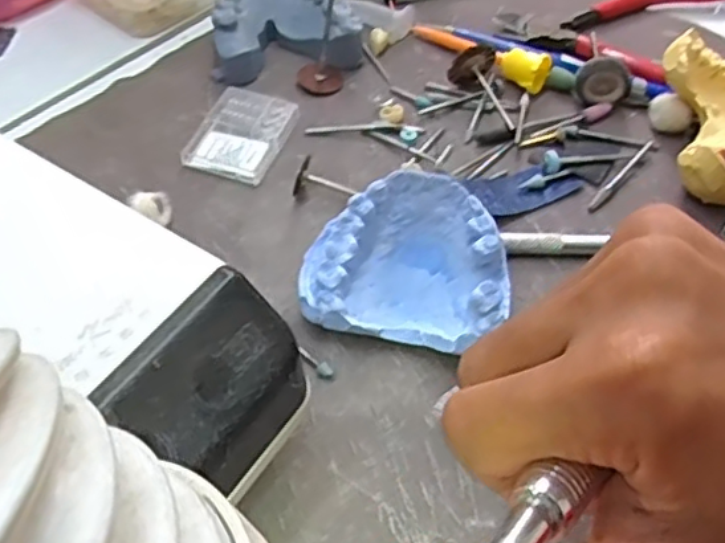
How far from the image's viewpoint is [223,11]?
344mm

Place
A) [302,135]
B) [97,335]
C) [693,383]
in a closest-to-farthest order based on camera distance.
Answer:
[693,383], [97,335], [302,135]

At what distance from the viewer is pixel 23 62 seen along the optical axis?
36.1 centimetres

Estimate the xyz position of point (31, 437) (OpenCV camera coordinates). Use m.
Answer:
(-0.032, 0.016, 0.080)

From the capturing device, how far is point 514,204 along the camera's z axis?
303 mm

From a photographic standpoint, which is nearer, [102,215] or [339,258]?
[102,215]

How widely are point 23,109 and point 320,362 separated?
0.182m

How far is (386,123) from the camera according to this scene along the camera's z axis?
32.9cm

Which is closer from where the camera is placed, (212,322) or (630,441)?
(630,441)

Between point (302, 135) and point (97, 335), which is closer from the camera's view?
point (97, 335)

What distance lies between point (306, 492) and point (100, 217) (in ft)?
0.329

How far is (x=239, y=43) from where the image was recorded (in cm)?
34.3

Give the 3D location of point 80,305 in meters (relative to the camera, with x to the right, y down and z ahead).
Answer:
(-0.069, 0.008, 0.197)

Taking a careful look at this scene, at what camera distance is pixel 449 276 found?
267 millimetres

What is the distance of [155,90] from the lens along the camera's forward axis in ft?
1.140

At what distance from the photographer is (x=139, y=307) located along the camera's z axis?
196 millimetres

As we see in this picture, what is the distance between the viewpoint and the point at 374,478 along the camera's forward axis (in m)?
0.240

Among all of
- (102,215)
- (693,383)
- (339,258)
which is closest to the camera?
(693,383)

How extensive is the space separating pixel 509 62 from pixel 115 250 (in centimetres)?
21.2

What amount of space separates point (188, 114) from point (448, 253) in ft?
0.459

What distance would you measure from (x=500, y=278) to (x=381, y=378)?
5.3cm

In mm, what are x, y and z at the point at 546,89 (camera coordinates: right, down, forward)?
(87, -86, 351)

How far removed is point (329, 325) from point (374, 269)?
26 millimetres
